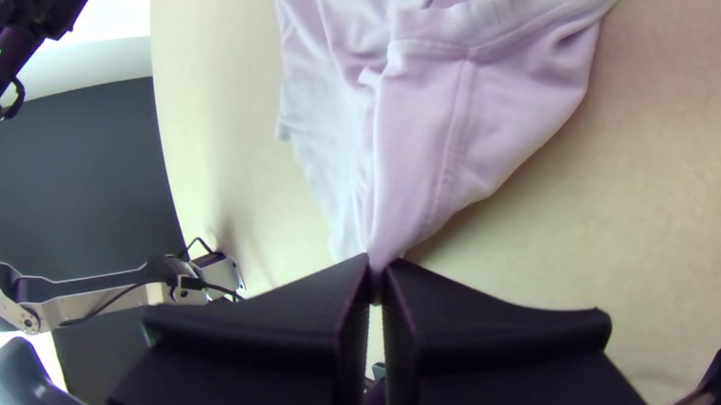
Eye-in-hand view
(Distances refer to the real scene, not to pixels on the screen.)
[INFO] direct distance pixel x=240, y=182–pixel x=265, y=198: 6.1 centimeters.
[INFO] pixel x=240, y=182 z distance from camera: 39.7 centimeters.
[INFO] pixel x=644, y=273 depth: 12.7 centimeters.
